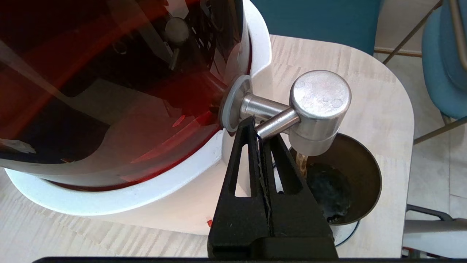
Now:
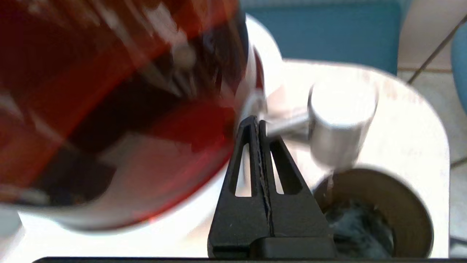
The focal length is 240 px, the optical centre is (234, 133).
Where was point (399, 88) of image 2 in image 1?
[375, 69]
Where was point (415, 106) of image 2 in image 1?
[388, 85]
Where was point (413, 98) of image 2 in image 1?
[387, 78]
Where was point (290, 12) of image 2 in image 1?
out of view
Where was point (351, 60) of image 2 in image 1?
[332, 39]
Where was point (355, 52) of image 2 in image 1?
[336, 32]
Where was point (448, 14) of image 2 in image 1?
[423, 0]
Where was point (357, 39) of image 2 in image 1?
[339, 19]
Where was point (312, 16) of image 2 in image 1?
out of view
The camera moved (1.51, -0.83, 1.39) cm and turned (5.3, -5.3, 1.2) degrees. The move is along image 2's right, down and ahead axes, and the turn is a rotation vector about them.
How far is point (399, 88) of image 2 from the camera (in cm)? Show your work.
Same point in image 1: (375, 69)
Lens distortion: small
With the camera's turn undone = (375, 69) rotated by (-5.3, 5.3, -1.2) degrees = (402, 86)
Disparity in x = 402 − 399 = 3 px, too small to triangulate
Depth by eye ≈ 37.4 cm
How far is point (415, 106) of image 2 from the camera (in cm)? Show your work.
Same point in image 1: (388, 85)
Lens distortion: small
With the camera's turn undone = (388, 85) rotated by (-5.3, 5.3, -1.2) degrees = (418, 102)
Disparity in y = 102 − 106 = -4 px, too small to triangulate
Depth by eye ≈ 35.5 cm
